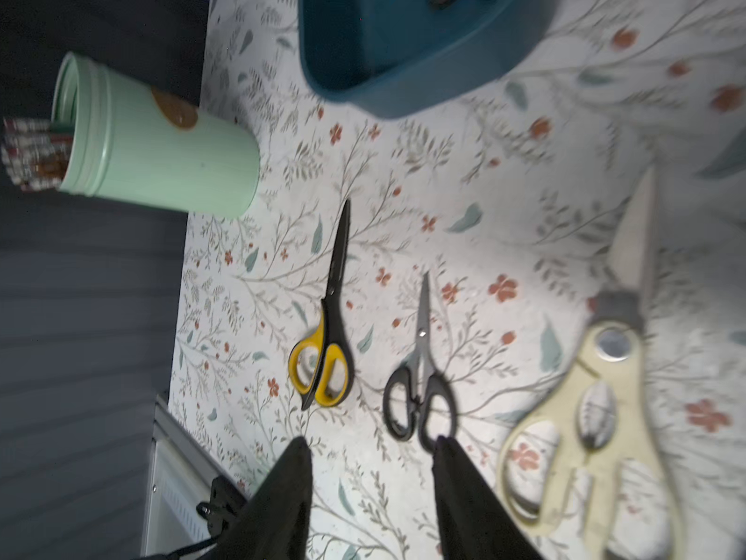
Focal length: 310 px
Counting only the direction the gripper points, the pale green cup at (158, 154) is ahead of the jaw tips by 23.4 centimetres.
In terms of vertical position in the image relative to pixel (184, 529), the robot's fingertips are further up.
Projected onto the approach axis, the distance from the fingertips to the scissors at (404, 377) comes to 11.5 centimetres.
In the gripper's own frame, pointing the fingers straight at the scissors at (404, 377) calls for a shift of 1.9 centimetres right and 8.1 centimetres down.
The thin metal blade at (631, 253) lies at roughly 16.3 centimetres from the camera.
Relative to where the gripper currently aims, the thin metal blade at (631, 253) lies 13.2 centimetres right and 2.4 centimetres up.
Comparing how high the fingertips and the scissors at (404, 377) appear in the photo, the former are lower.
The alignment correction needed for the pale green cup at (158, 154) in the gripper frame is 19.8 centimetres left and 5.2 centimetres up.
